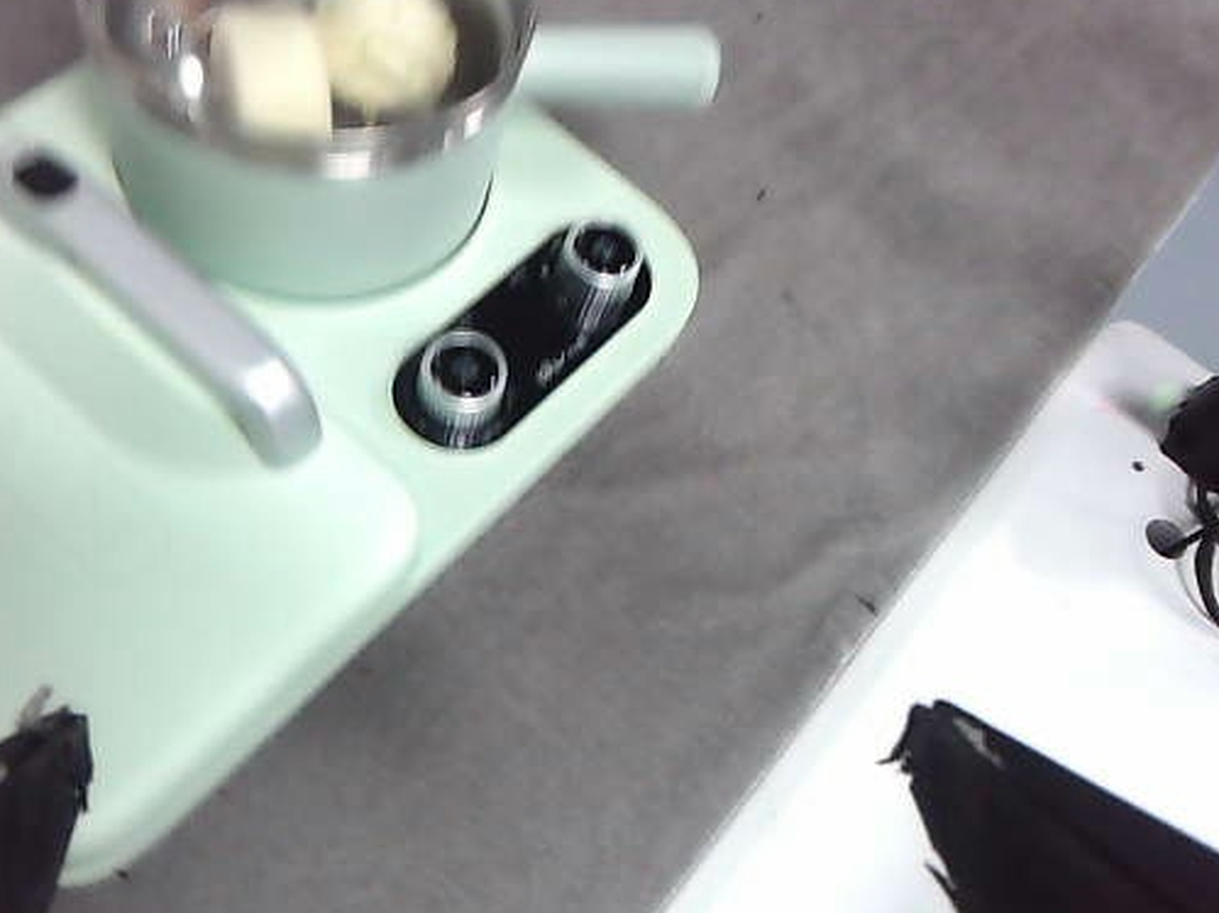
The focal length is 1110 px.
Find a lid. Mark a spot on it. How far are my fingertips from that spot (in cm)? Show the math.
Where the fingertips would meet: at (511, 741), depth ≈ 12.3 cm
Lid: at (333, 32), depth ≈ 40.2 cm
Ahead = object depth - fingertip depth = 40.2 - 12.3 = 27.9 cm
Right of the fingertips ≈ -6.2 cm
Down from the fingertips ≈ -18.9 cm
Total distance = sqrt(ahead^2 + right^2 + down^2) = sqrt(27.9^2 + (-6.2)^2 + (-18.9)^2) = 34.3 cm
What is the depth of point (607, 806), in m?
0.425
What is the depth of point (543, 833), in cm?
41.7
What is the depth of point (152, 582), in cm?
34.8
